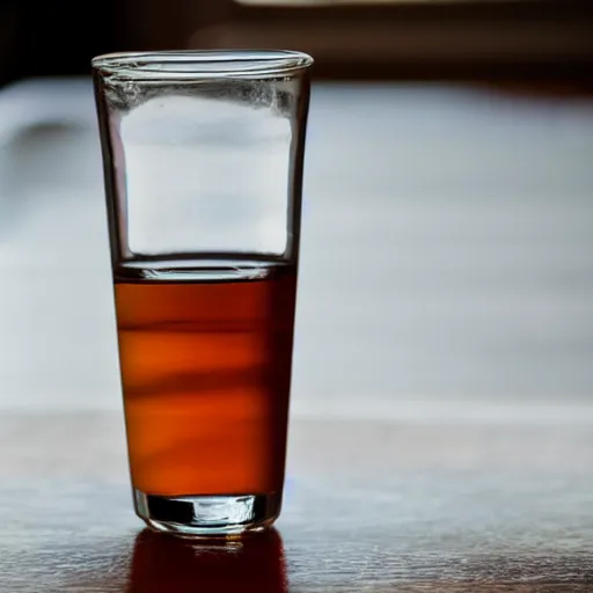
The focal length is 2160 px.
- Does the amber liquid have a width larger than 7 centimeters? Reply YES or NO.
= NO
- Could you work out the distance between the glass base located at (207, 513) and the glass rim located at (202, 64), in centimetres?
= 13.5
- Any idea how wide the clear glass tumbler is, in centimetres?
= 5.4
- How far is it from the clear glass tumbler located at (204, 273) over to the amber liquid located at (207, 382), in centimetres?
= 3.3
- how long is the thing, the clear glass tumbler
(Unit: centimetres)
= 14.5
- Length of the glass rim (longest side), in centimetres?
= 6.6
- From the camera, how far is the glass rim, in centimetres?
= 64.4
